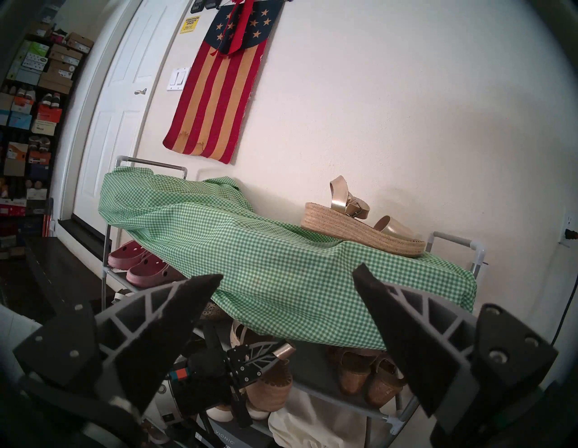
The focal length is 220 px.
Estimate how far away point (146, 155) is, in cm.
96.5
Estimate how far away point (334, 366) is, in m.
0.477
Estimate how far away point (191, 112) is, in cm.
86.1
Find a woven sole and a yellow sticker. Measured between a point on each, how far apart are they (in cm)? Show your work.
Woven sole: at (322, 220), depth ≈ 42.5 cm
Yellow sticker: at (189, 24), depth ≈ 90.8 cm
Difference in the image plane ≈ 111.0 cm
Depth difference = 90.8 − 42.5 = 48.3 cm
Distance = √(difference in the image plane² + depth difference²) = √(111.0² + 48.3²) = 121.1 cm
